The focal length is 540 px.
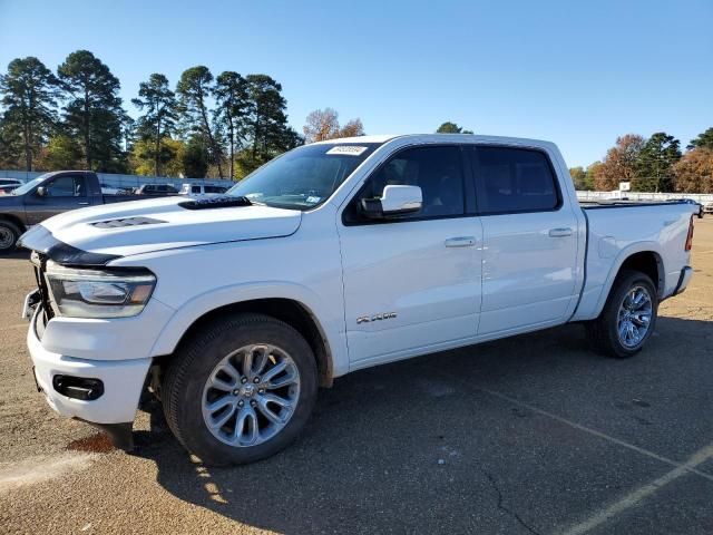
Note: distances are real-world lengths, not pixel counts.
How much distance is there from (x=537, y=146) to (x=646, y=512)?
3.05 meters

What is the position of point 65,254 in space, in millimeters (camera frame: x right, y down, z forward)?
(-1475, -65, 2750)

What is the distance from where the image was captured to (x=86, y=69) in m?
68.9

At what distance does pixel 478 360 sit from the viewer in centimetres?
517

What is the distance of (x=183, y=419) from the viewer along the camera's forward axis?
292 centimetres

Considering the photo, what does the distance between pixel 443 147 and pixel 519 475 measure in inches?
90.8

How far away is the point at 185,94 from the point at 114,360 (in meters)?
83.6

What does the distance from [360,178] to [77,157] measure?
7413 cm

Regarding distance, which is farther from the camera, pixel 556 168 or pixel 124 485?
pixel 556 168

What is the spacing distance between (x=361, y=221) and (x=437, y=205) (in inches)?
28.2

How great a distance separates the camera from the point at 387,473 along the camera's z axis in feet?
10.2

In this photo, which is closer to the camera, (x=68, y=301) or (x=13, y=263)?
(x=68, y=301)

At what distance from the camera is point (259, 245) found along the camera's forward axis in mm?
3055

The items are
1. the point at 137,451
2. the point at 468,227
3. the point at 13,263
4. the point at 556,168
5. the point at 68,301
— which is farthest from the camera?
the point at 13,263

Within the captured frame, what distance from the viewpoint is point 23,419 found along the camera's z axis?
3711mm

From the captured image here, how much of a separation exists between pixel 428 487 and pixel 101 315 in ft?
6.35

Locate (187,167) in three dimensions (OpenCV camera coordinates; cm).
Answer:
(-2354, -1390, 7575)

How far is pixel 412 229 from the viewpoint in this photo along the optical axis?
11.9 feet

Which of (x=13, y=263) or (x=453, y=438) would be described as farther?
(x=13, y=263)

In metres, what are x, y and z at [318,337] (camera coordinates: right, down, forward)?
(-0.24, 0.44, 3.43)

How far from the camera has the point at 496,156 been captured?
4.36 meters

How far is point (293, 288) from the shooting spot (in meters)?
3.13

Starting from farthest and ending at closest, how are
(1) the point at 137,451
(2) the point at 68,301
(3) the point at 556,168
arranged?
(3) the point at 556,168 → (1) the point at 137,451 → (2) the point at 68,301
